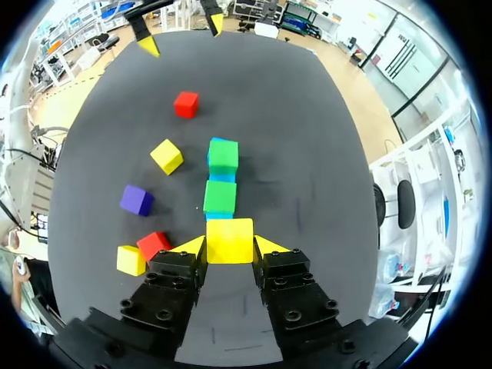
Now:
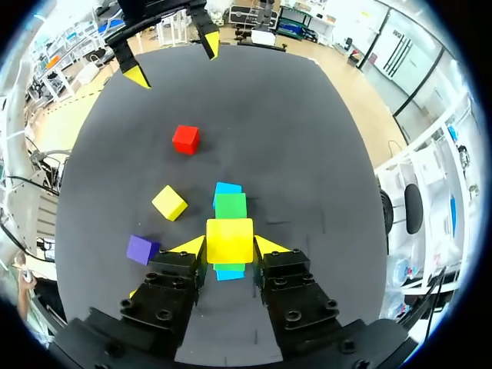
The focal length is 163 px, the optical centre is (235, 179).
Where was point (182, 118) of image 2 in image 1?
[184, 88]
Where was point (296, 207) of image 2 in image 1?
[286, 171]
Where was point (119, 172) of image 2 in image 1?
[120, 133]
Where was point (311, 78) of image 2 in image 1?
[308, 66]
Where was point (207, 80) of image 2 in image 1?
[209, 59]
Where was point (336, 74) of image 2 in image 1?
[337, 71]
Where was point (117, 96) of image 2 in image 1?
[123, 70]
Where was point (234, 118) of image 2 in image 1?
[232, 91]
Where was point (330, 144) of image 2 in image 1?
[321, 122]
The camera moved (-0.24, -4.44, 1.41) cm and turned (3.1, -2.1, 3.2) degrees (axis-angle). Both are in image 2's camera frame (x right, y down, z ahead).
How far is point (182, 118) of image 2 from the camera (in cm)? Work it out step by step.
Match in image 1: (184, 88)
Lens distortion: too large to triangulate
Depth ≈ 26.3 cm
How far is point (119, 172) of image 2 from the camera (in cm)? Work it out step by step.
Match in image 1: (120, 133)
Lens distortion: too large to triangulate
Depth ≈ 21.5 cm
